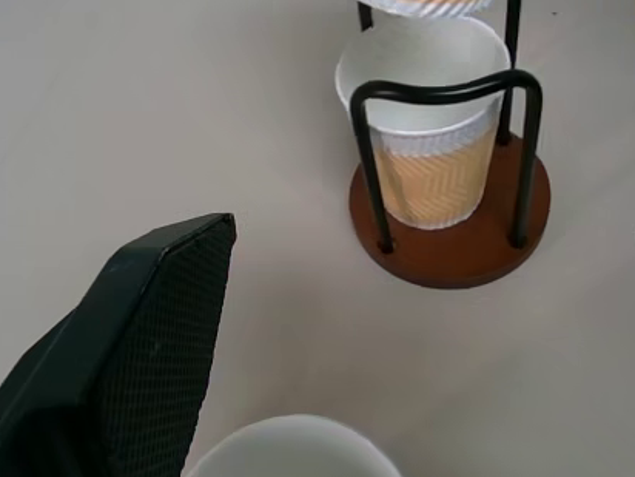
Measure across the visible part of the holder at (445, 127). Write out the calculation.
Physical size: about 7.1 cm
Opposite edges: (355, 135), (539, 119)
Size in the image = sqrt((539 - 355)^2 + (135 - 119)^2) = 185 px
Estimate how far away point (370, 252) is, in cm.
29.8
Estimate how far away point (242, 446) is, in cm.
17.7
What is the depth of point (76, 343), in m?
0.06
